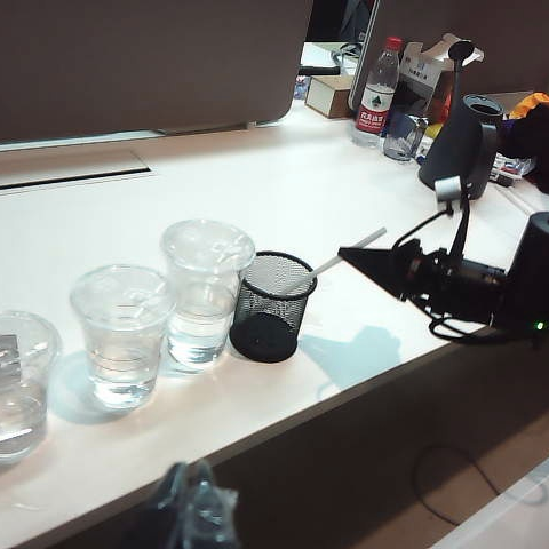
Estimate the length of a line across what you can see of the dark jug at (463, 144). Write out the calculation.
Physical size ≈ 11.6 cm
Endpoints: (438, 136), (495, 154)
Apparent size = √((495 - 438)² + (154 - 136)²) = 60 px
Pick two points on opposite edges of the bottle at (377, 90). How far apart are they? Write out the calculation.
Physical size ≈ 6.6 cm
Endpoints: (364, 87), (393, 95)
Apparent size = √((393 - 364)² + (95 - 87)²) = 30 px
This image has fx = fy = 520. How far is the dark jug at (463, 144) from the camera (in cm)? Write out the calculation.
Depth = focal length · physical size / apparent size = 520 · 11.6 / 60 = 100.5 cm
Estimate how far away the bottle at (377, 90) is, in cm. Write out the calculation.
Depth = focal length · physical size / apparent size = 520 · 6.6 / 30 = 114.4 cm
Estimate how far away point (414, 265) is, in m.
0.49
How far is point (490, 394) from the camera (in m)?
1.68
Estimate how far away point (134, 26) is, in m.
0.92
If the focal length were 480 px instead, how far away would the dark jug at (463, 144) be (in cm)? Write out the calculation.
Depth = focal length · physical size / apparent size = 480 · 11.6 / 60 = 92.8 cm
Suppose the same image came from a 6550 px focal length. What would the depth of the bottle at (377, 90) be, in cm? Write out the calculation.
Depth = focal length · physical size / apparent size = 6550 · 6.6 / 30 = 1441.0 cm
